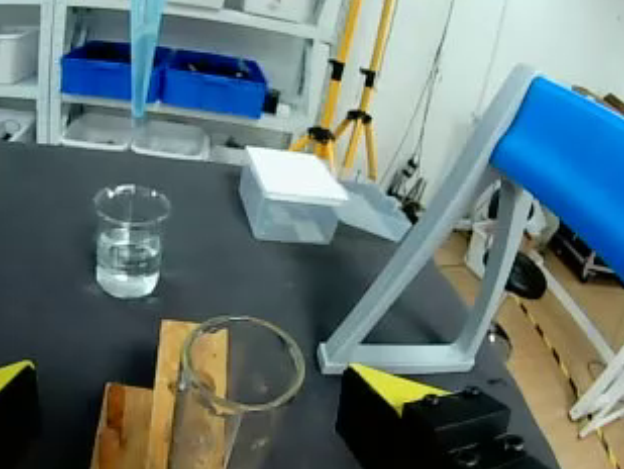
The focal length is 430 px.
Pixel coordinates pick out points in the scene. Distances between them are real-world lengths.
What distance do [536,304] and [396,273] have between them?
237.6cm

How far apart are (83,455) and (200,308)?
0.176m

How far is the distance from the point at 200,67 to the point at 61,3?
31.02 inches

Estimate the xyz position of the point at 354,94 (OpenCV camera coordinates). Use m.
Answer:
(0.265, -0.773, 2.309)

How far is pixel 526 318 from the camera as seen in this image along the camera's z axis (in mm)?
2099

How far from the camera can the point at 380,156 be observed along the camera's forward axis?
2607 millimetres

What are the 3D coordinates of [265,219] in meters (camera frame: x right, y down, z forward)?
(-0.053, -0.017, 0.483)

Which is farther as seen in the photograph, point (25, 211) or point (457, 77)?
point (457, 77)

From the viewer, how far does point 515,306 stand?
7.157ft

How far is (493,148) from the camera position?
26.3 cm

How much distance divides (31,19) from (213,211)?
2003mm

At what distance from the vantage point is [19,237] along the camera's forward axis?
36.1 cm

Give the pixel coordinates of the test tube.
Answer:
(213,445)

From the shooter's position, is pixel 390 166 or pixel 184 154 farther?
pixel 390 166

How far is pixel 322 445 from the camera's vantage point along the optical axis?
28.3cm

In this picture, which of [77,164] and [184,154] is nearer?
[77,164]

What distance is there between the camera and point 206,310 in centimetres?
36.8

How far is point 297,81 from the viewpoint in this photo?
7.306ft
